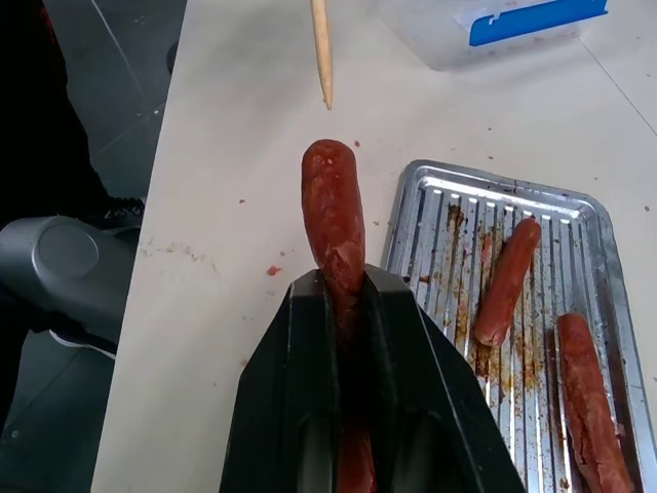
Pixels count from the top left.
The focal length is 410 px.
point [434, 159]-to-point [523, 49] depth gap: 0.089 meters
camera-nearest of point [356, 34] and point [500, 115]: Point [500, 115]
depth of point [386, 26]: 0.395 meters
